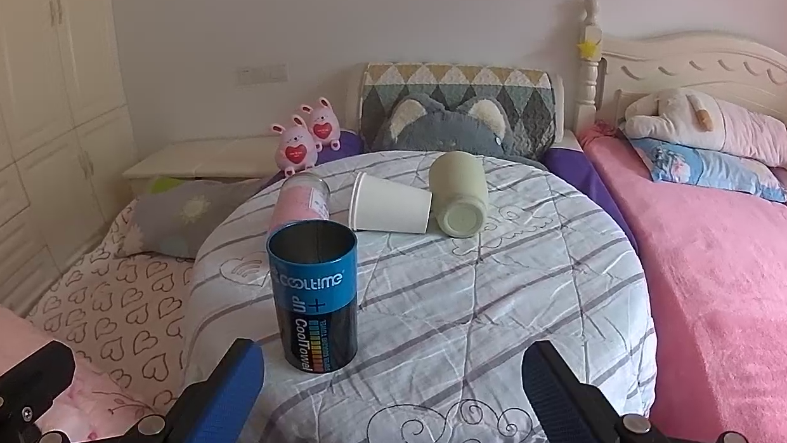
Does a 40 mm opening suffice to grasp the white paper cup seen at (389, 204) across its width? nope
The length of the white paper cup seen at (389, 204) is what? 95 mm
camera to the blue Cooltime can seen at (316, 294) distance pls 259 mm
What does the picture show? A bedroom with several cups and cans on a surface covered by a striped white quilt, a pink bed to the right, and dark gripper fingers at the bottom edge.
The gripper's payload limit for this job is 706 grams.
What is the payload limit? 706 grams
